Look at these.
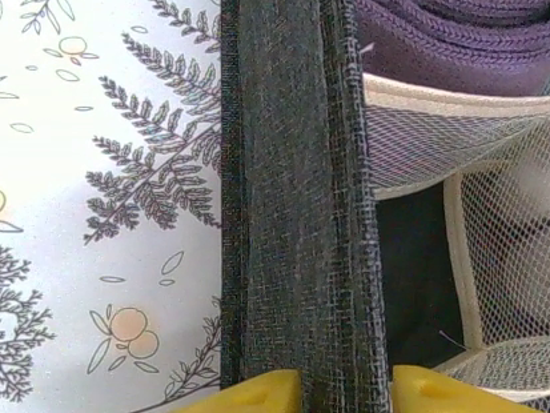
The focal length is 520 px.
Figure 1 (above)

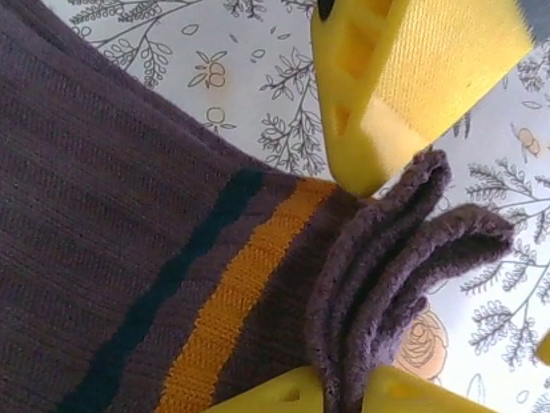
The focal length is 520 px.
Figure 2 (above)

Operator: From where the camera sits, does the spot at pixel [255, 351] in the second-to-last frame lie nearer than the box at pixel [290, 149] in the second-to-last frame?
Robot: No.
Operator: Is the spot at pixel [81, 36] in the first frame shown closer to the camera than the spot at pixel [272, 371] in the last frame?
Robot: No.
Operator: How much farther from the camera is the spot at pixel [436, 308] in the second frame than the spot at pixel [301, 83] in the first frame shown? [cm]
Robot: 7.1 centimeters.
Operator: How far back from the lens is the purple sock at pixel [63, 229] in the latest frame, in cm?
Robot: About 13.4 centimeters.
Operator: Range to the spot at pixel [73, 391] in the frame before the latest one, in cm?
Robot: About 15.0 centimeters.
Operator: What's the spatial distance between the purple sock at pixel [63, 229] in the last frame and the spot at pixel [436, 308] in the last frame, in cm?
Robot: About 11.8 centimeters.
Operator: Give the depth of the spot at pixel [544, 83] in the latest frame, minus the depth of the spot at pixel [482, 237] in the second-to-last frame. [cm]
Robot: 9.1 centimeters.
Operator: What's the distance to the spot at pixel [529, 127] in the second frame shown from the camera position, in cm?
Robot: About 23.0 centimeters.
